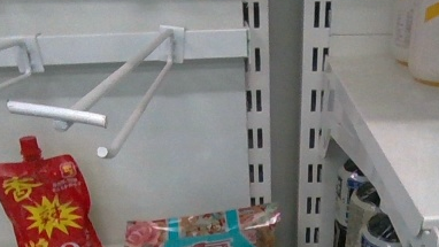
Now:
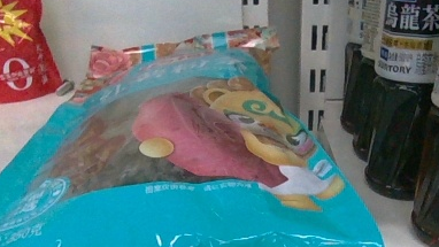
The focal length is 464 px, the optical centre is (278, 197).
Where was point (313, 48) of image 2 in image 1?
[308, 213]
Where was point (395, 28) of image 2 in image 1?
out of view
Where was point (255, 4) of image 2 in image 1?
[260, 181]
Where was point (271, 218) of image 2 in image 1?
out of view
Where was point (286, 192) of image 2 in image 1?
out of view
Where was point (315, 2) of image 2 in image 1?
[309, 178]
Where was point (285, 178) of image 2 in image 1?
out of view
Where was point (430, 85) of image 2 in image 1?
out of view
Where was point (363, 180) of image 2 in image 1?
out of view
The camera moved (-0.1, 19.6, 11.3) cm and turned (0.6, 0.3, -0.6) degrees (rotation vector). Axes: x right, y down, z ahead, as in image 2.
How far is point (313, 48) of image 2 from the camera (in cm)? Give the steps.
Same point in image 1: (308, 213)
Lens distortion: small
Without the rotation = (308, 213) rotated by (-0.6, -0.3, 0.6) degrees = (305, 218)
Parallax in y = 218 - 48 = 170 px
Pixels from centre = 218 - 197 = 21 px
Depth = (focal length * move down - pixels from centre * move ahead) / parallax = (464 * 19.6 - 21 * 11.3) / 170 = (9094.4 - 237.3) / 170 = 8857.1 / 170 = 52.1 cm
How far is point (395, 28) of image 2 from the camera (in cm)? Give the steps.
Same point in image 1: out of view, so can't triangulate
Depth by eye ~ 33.1 cm
